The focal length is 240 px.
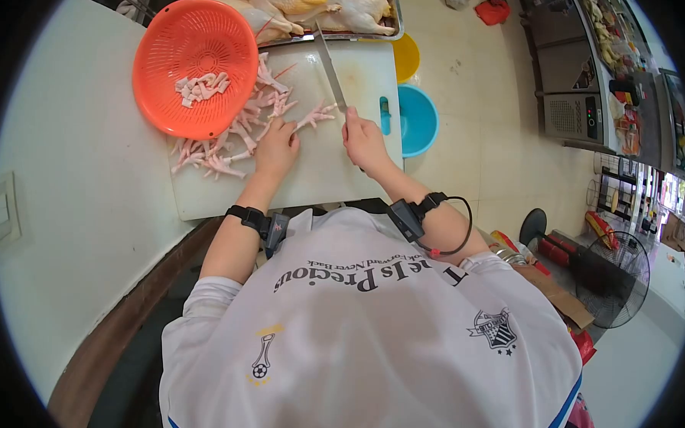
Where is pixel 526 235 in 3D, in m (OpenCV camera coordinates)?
(1.818, 0.210, 1.787)

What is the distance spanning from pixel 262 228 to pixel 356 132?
24.4 centimetres

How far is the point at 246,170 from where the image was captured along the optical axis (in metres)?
0.510

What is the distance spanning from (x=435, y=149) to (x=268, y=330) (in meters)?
1.534

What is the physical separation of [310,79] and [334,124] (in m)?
0.124

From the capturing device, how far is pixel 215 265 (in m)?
0.338

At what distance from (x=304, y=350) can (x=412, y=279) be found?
0.478 ft

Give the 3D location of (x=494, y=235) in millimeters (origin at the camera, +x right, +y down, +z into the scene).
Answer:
(1286, 174, 1675)

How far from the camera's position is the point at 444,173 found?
150.6cm

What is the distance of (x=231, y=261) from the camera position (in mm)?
343

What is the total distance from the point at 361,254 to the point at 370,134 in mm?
215

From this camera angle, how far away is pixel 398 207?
370 millimetres

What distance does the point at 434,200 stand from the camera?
0.386 meters

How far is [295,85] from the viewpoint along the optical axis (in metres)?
0.479

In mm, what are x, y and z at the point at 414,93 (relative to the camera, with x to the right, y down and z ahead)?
(369, -631, 1067)

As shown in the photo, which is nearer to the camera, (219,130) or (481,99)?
(219,130)

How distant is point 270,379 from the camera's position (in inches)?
5.86

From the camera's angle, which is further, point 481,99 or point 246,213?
point 481,99

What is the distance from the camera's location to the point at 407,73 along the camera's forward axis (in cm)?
96.6

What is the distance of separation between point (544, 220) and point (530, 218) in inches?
10.28
